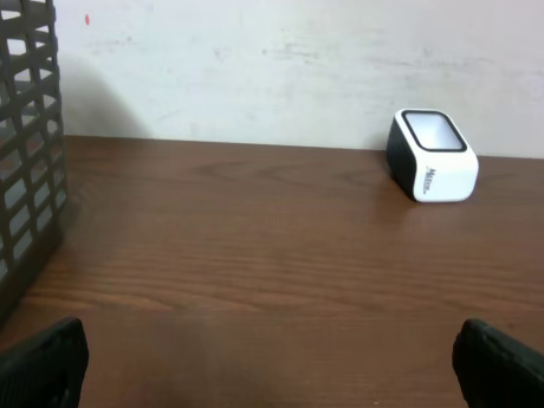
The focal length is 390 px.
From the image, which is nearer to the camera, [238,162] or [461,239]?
[461,239]

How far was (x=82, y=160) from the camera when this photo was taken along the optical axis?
52.7cm

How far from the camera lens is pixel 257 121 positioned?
0.600m

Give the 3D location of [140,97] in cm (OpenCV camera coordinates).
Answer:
(-19.6, -15.8, 56.8)

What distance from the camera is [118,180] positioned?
0.488 meters

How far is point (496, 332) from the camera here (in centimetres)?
8.3

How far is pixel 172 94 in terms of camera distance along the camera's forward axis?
0.569 metres

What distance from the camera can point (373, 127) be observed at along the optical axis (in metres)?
0.619

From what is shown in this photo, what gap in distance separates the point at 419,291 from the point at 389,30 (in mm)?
377

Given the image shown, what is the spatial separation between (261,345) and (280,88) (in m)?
0.398

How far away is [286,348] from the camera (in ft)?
0.972

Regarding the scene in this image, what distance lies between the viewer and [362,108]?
601mm

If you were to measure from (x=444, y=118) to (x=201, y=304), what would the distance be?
0.412 metres

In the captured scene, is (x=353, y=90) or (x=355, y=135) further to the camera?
(x=355, y=135)

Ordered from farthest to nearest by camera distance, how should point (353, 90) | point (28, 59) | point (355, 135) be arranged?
point (355, 135)
point (353, 90)
point (28, 59)

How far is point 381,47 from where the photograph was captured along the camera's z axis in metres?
0.555

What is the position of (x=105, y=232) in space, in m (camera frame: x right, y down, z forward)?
(-0.173, 0.030, 0.397)

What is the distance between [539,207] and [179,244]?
466 mm

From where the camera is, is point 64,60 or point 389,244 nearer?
point 389,244

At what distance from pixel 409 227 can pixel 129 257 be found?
0.307 meters

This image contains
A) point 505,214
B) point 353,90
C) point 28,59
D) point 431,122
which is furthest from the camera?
point 353,90

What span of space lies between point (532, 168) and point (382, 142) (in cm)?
24.5

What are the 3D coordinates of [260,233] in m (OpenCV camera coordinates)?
(-0.012, 0.032, 0.416)
